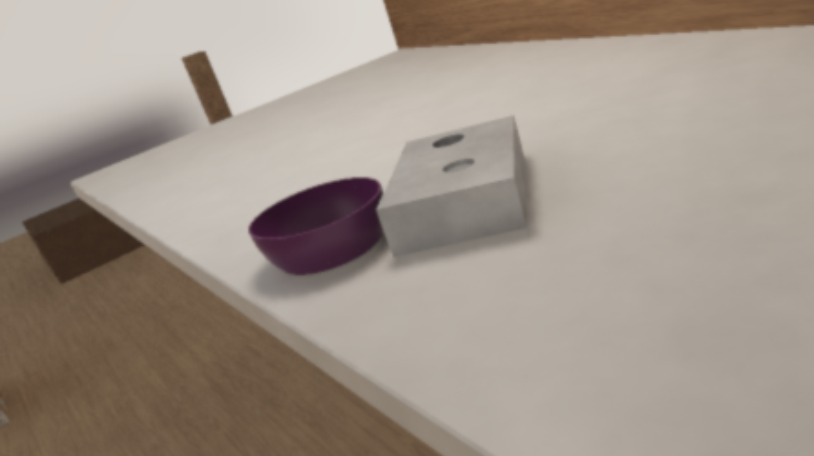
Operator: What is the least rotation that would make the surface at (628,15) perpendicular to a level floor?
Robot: 0°.
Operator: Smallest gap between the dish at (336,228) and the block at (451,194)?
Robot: 0.2 inches.
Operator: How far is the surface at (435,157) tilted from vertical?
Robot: 87°.
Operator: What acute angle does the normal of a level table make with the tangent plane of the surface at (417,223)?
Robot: 0°.
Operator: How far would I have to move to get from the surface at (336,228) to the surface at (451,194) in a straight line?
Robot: 3.8 inches.
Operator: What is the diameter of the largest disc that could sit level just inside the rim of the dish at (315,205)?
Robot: 4.6 inches.
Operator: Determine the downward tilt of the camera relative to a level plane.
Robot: 22°.
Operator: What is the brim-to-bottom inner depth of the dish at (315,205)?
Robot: 1.5 inches.
